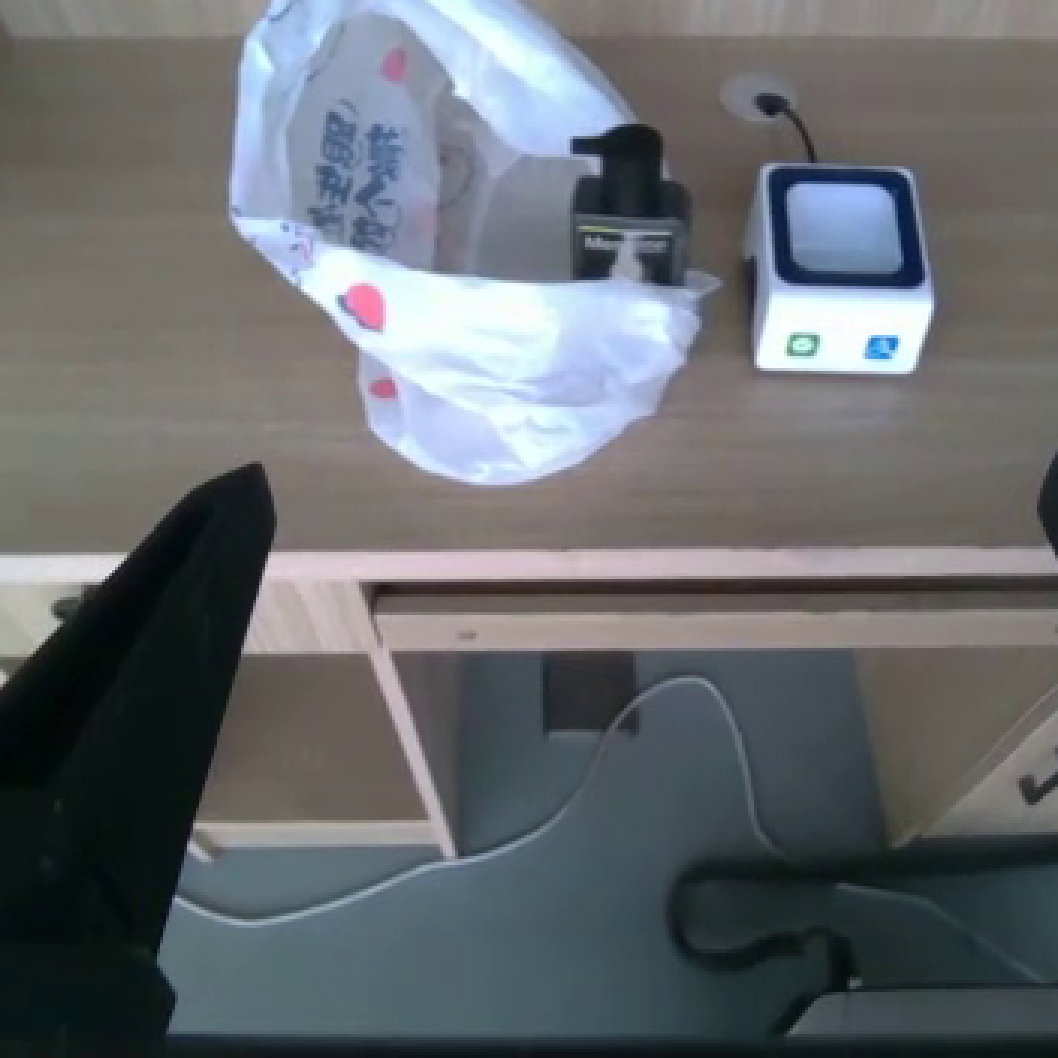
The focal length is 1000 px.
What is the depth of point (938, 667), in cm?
99.9
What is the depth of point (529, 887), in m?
1.12
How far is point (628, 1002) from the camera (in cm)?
105.8
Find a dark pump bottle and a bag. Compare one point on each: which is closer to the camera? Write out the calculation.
Dark pump bottle: at (631, 203), depth ≈ 51.2 cm
Bag: at (417, 94), depth ≈ 64.4 cm
Compare the depths: 51.2 < 64.4
Closer to the camera: dark pump bottle
